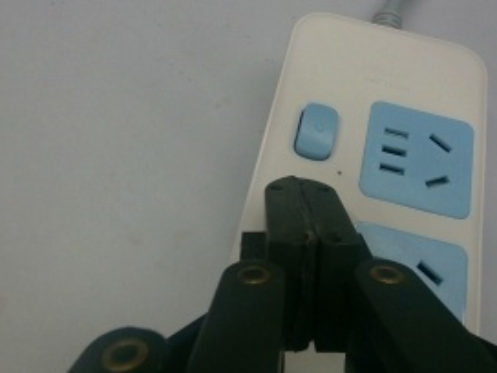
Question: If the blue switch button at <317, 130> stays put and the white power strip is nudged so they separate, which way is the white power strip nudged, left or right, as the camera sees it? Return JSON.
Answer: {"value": "right"}

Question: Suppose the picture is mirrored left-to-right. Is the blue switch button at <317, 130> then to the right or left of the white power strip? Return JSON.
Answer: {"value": "right"}

